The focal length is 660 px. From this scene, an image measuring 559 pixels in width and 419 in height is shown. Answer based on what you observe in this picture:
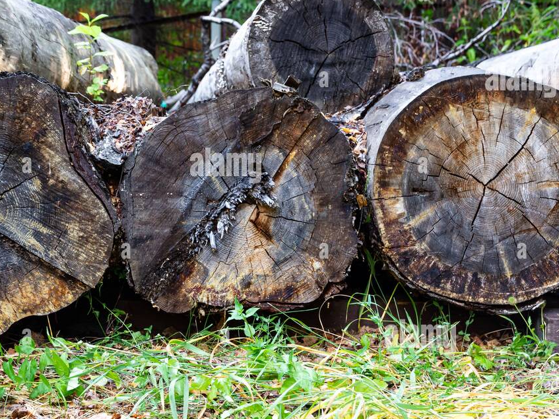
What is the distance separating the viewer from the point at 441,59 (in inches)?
241

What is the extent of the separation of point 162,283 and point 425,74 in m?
1.93

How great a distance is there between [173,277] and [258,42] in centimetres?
163

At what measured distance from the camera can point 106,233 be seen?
9.55 feet

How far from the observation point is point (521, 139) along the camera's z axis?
10.8ft

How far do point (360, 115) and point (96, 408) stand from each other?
85.2 inches

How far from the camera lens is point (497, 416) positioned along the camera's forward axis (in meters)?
2.45

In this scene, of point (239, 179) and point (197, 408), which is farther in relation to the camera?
point (239, 179)

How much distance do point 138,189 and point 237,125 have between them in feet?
1.76

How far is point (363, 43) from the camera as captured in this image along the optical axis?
406cm

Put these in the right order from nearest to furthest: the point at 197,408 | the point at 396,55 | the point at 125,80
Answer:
the point at 197,408 → the point at 125,80 → the point at 396,55

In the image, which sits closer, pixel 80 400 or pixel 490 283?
pixel 80 400

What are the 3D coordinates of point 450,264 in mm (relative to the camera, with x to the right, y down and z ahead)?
(809, 260, 3246)

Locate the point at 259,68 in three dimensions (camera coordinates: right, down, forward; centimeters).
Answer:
(-12, -84, 394)

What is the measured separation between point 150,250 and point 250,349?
2.06 ft

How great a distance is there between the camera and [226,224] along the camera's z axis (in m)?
3.06

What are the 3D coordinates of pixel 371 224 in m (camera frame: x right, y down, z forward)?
(0.44, 0.07, 3.23)

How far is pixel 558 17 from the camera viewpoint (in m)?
7.37

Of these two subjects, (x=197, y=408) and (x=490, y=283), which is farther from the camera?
(x=490, y=283)

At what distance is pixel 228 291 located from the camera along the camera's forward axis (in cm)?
311

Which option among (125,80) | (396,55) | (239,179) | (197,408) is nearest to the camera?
(197,408)

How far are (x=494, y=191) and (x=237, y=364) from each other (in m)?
1.50

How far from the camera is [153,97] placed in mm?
5820
